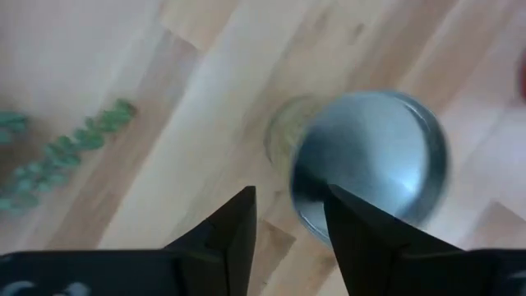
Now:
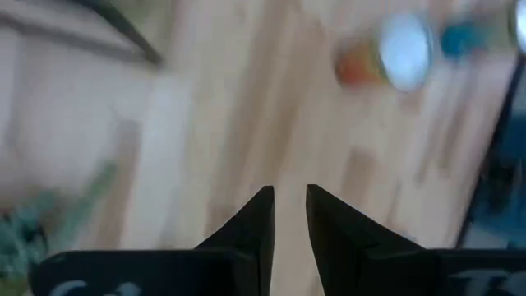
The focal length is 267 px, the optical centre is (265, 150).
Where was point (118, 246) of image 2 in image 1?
[104, 236]
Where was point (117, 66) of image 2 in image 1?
out of view
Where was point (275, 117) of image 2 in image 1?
hidden
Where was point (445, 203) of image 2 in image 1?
out of view
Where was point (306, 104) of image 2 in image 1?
[463, 112]
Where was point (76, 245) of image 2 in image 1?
[39, 214]
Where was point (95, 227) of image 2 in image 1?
[79, 196]
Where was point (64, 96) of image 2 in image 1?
out of view
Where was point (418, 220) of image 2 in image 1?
out of view
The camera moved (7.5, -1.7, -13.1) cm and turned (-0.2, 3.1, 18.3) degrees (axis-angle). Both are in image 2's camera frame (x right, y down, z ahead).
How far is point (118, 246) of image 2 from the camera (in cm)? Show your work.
Match in image 1: (104, 236)
Lens distortion: small
Corrected for the turn = (104, 236) rotated by (0.2, -3.1, -18.3) degrees = (121, 288)
Disparity in y = 288 - 246 = 42 px
Pixels from centre = 288 - 150 = 138 px
Depth = (focal length * move down - pixels from centre * move ahead) / disparity = (267 * (-1.7) - 138 * (-13.1)) / 42 = (-453.9 - (-1807.8)) / 42 = 1353.9 / 42 = 32.2 cm
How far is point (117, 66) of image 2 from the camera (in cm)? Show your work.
Match in image 1: out of view, so can't triangulate
Depth by eye ≈ 29.7 cm
